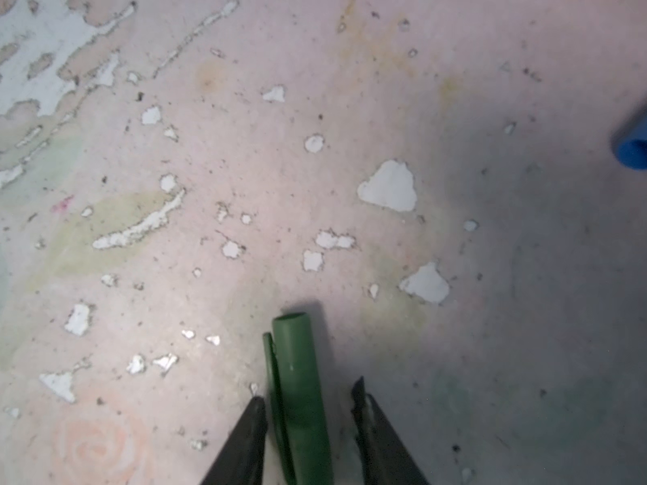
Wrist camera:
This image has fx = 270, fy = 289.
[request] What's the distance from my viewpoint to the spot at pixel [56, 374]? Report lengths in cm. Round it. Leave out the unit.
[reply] 10
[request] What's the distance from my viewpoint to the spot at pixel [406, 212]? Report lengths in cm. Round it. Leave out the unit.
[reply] 10
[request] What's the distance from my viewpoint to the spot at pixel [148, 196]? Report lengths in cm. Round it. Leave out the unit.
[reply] 10
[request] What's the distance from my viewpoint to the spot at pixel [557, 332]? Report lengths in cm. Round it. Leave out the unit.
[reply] 10
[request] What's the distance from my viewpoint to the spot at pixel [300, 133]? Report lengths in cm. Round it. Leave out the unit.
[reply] 10
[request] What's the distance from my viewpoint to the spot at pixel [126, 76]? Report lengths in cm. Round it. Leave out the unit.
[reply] 10
